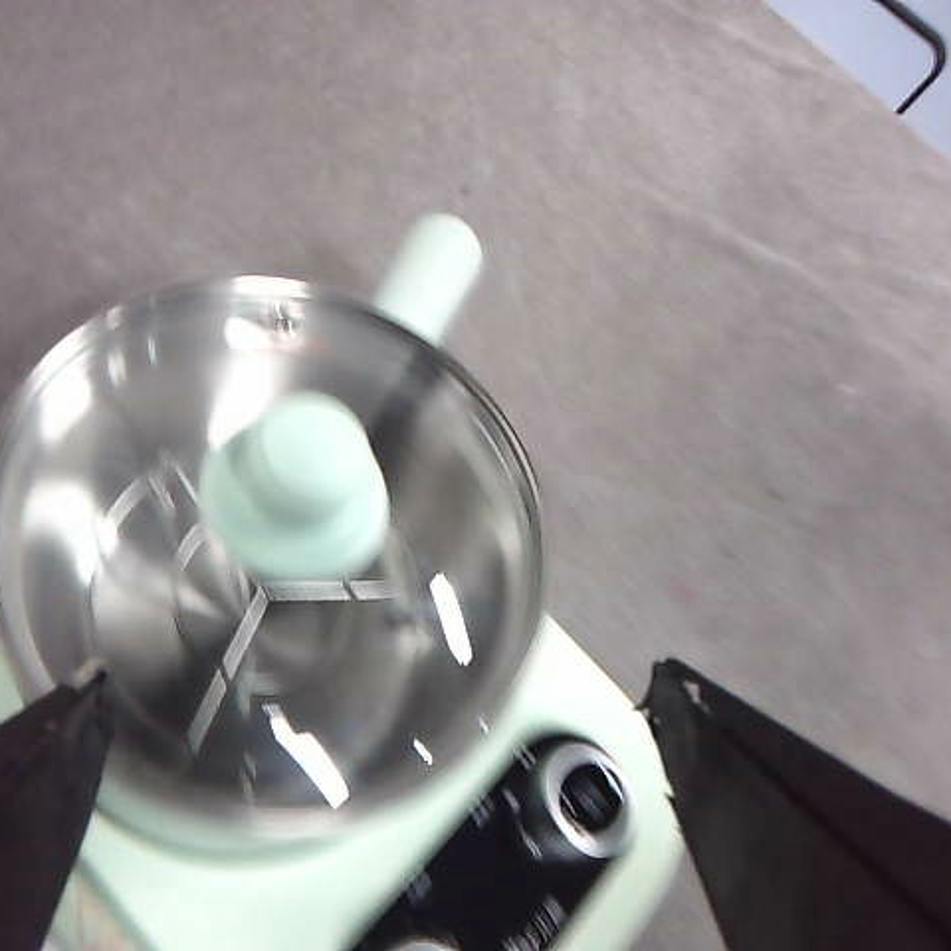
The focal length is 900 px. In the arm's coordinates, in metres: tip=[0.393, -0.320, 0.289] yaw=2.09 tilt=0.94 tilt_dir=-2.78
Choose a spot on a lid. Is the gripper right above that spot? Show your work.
Lid: pixel (84, 529)
Spot straight below the gripper: (292, 844)
Offset right in the picture ≈ -0.062 m
Offset up in the picture ≈ 0.079 m
Picture right, in the arm's axes = (cos(yaw), sin(yaw)) = (cos(2.09), sin(2.09)) = (-0.496, 0.868)
Picture up, in the arm's axes = (-sin(yaw), cos(yaw)) = (-0.868, -0.496)
Move = offset right × picture right + offset up × picture up = -0.062 × (-0.496, 0.868) + 0.079 × (-0.868, -0.496) = (-0.038, -0.093) m
Goal = tip + move = (0.393, -0.320) + (-0.038, -0.093) = (0.355, -0.413) m
Distance to move = √((-0.038)² + (-0.093)²) = 0.100 m
Lined up (within 0.02 m)? 0.100 ≥ 0.02, so no
